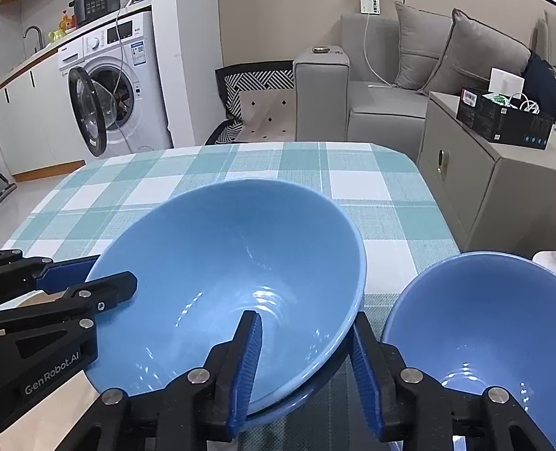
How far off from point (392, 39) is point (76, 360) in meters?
1.655

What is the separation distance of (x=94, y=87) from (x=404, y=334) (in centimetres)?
143.1

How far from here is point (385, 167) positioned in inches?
16.77

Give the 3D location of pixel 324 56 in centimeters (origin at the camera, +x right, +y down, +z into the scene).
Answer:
(15.6, -61.8, 94.2)

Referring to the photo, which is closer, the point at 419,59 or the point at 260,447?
the point at 260,447

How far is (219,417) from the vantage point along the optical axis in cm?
6.1

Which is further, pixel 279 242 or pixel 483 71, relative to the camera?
pixel 483 71

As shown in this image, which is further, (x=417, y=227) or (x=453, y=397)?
(x=417, y=227)

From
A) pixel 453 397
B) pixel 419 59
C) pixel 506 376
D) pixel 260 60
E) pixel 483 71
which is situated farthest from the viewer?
pixel 260 60

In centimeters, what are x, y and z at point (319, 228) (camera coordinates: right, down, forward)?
(2.5, 0.2, 17.6)

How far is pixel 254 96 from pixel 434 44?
1.079 meters

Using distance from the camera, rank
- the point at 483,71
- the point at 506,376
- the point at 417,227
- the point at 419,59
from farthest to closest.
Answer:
the point at 419,59 → the point at 483,71 → the point at 417,227 → the point at 506,376

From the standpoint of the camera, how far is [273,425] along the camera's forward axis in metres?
0.166

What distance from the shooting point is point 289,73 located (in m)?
1.577

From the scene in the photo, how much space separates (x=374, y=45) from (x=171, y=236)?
1.526 metres

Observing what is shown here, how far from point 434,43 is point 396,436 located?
4.988ft

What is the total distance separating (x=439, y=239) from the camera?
0.294 metres

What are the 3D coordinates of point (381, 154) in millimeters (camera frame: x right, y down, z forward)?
(169, -120, 460)

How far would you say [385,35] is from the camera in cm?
121.8

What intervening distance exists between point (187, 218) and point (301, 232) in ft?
0.287

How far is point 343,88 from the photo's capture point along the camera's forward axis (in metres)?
0.903

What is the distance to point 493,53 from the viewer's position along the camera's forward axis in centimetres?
80.9

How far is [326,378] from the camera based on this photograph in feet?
0.341
